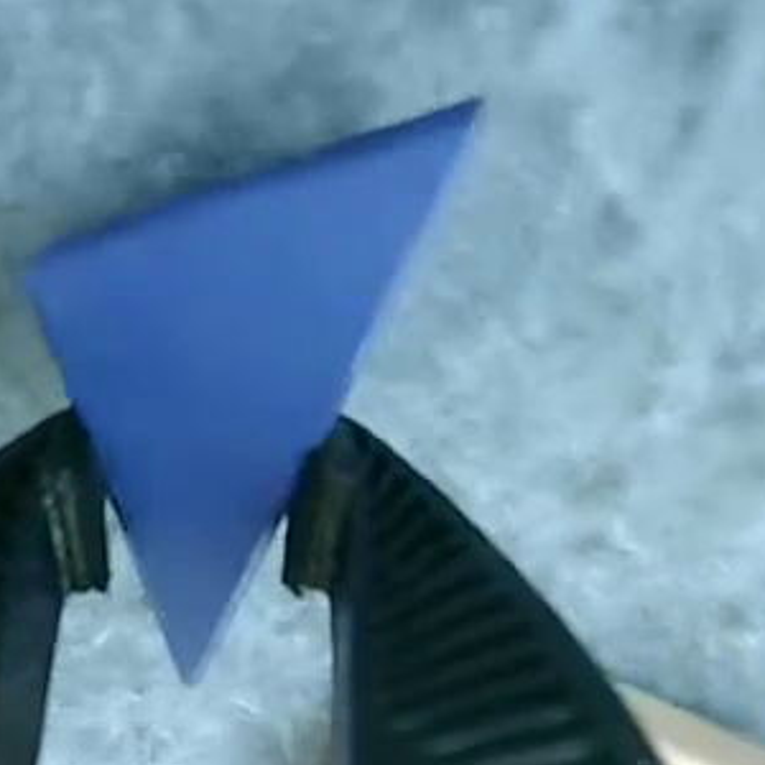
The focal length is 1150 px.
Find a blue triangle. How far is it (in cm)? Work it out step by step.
Position in the image: (230, 350)
Edges: (59, 243), (344, 397)
Size in pixels = sqrt((344 - 59)^2 + (397 - 243)^2) = 324 px
True size: about 3.2 cm
Depth = focal length * true size / size in pixels = 1150 * 3.2 / 324 = 11.4 cm
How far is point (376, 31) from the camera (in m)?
0.112
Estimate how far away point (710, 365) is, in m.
0.127
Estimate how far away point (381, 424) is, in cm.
13.3
